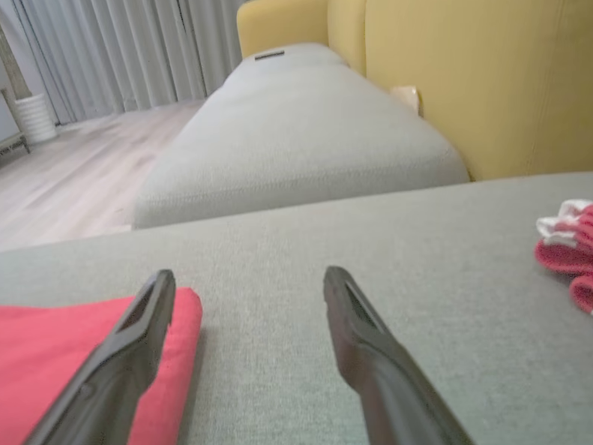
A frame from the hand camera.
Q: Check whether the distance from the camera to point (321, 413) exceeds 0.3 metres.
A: No.
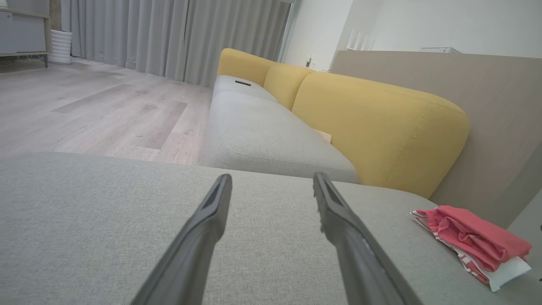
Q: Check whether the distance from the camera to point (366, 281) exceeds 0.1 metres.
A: No.
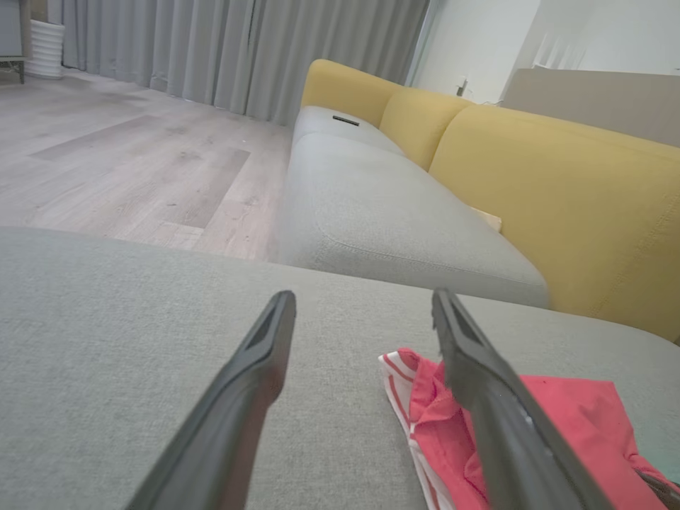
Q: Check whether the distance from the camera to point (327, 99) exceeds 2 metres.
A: Yes.
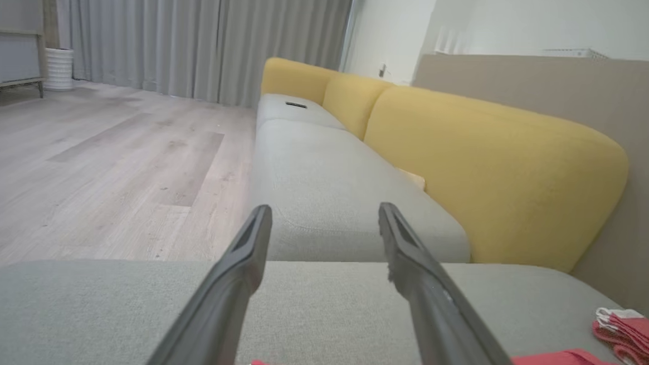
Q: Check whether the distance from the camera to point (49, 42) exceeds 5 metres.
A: No.
